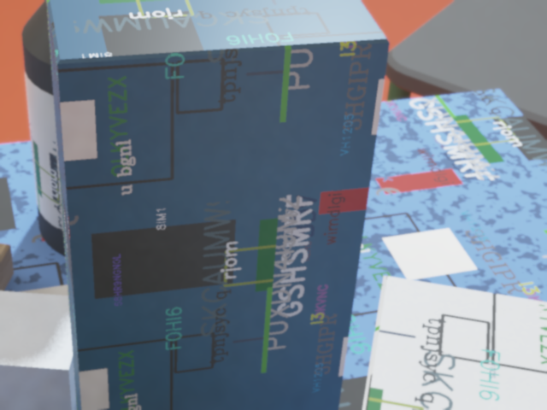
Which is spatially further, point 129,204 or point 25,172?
point 25,172

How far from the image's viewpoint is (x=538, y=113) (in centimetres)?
116.7

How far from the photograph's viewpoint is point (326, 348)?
342 mm

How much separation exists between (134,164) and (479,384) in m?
0.127

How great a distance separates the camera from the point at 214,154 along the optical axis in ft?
0.939

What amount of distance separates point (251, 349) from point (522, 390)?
156 millimetres

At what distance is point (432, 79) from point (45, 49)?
845 mm

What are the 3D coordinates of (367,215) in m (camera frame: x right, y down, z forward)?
(0.046, 0.005, 0.518)

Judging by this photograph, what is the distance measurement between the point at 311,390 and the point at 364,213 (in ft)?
0.241

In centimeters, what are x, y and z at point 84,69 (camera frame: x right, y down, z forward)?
(-4.7, -3.3, 26.2)

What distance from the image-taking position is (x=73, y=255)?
0.969 ft

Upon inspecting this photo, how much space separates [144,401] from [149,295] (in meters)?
0.044

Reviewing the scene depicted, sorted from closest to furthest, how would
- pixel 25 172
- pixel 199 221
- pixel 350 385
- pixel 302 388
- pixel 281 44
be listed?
pixel 281 44 < pixel 199 221 < pixel 302 388 < pixel 350 385 < pixel 25 172

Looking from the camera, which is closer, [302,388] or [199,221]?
[199,221]

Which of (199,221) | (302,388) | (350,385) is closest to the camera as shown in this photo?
(199,221)

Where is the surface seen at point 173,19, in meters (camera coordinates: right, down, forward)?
(-0.027, -0.049, 0.280)

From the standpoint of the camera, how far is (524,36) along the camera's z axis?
4.314 ft

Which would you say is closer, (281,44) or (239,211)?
(281,44)

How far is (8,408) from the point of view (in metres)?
0.389

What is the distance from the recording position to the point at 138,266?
30.3 centimetres

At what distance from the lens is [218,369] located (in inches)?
13.24

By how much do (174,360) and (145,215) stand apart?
2.30 inches

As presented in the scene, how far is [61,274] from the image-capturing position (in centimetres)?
46.9
